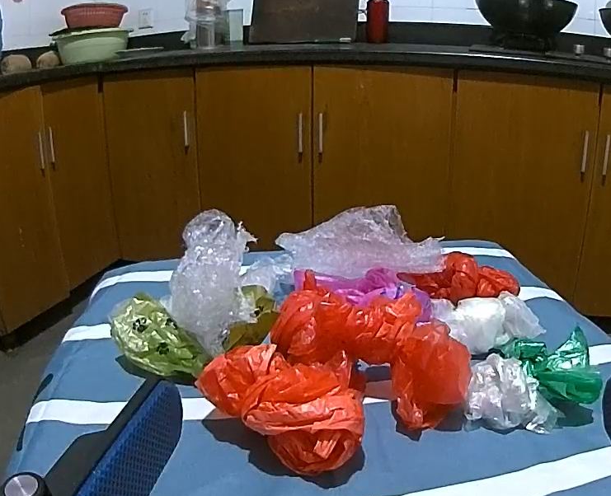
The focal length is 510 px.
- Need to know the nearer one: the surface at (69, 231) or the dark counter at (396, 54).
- The dark counter at (396, 54).
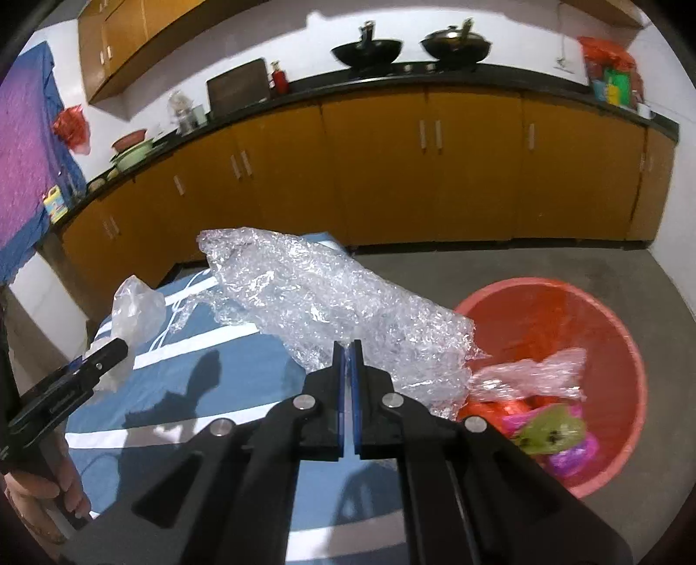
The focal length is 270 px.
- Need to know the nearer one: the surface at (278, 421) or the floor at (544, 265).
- The surface at (278, 421).
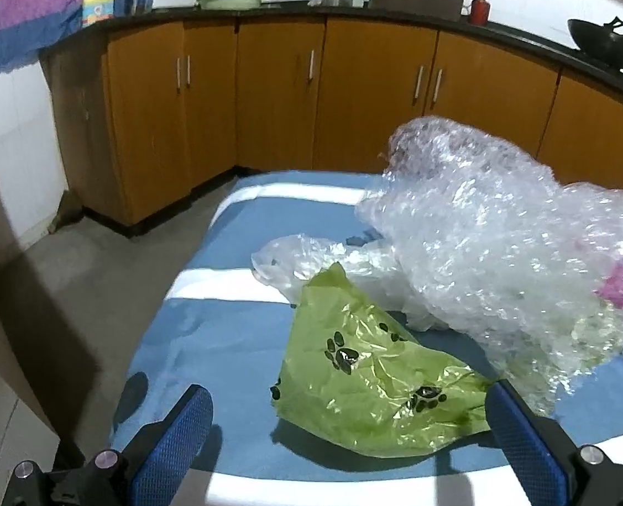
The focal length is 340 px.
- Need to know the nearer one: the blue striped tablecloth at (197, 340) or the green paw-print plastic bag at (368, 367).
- The green paw-print plastic bag.
